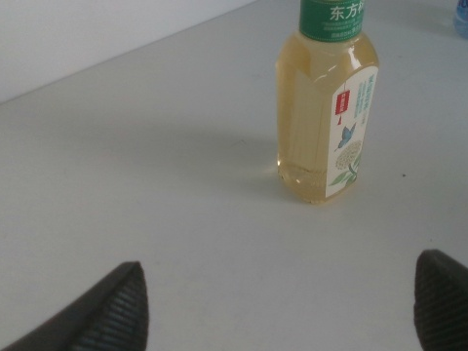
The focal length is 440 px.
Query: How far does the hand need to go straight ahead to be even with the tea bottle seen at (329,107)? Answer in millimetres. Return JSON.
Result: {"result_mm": 197}
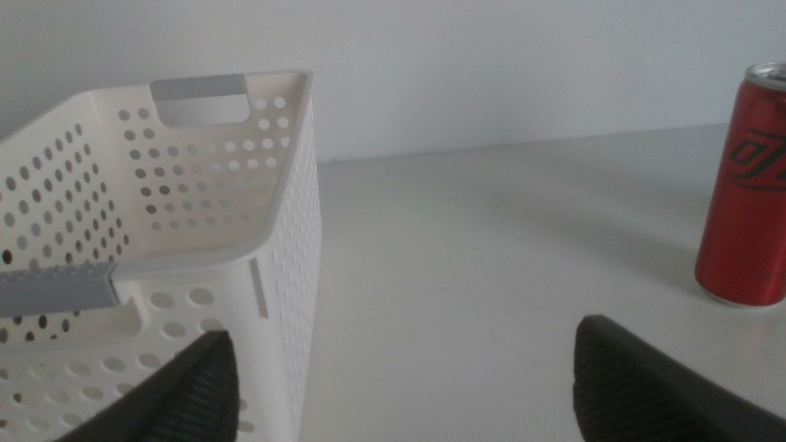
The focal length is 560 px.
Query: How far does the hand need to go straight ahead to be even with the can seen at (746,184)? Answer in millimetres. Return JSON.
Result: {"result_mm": 219}
